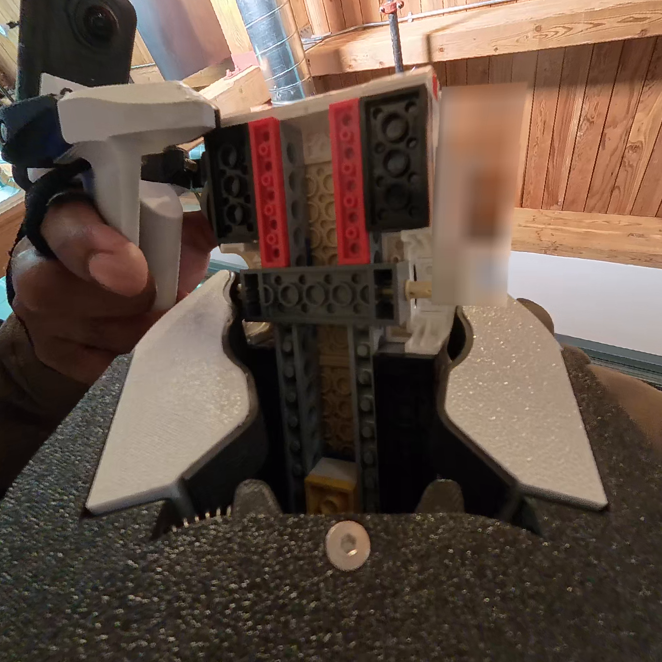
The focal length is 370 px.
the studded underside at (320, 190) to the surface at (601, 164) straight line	274.2 cm
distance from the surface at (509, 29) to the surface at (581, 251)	133.7 cm
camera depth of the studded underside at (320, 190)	10.1 cm
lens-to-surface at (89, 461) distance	6.9 cm
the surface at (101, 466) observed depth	6.8 cm
